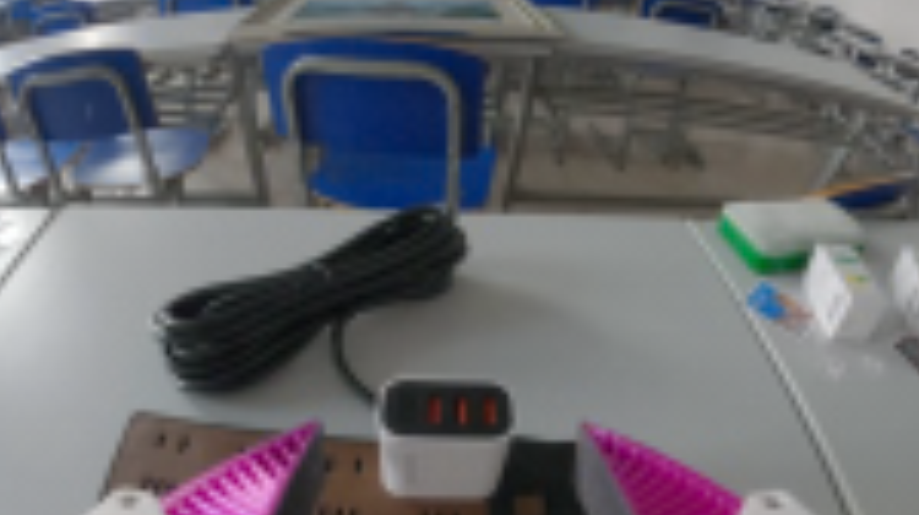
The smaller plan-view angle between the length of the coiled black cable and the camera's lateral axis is 35 degrees.
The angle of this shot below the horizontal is 37 degrees.
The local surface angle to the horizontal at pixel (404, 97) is 83 degrees.
